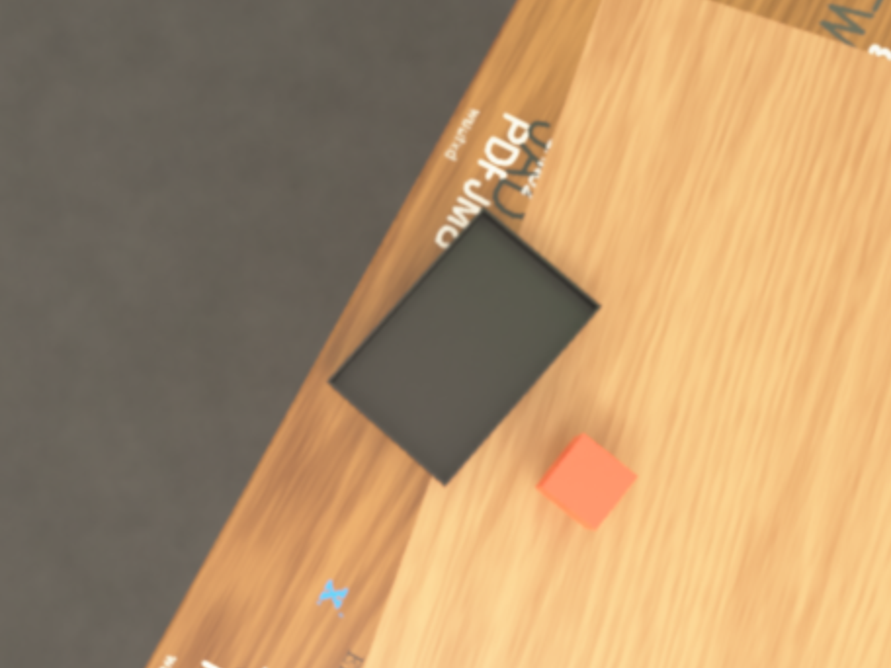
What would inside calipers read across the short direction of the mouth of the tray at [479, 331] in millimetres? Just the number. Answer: 81
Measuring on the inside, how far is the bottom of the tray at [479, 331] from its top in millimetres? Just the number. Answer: 11
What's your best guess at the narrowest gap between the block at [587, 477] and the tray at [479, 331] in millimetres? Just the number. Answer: 35
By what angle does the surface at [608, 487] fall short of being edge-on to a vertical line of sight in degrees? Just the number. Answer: 90
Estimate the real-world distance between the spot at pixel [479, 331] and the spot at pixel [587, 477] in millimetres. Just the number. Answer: 101
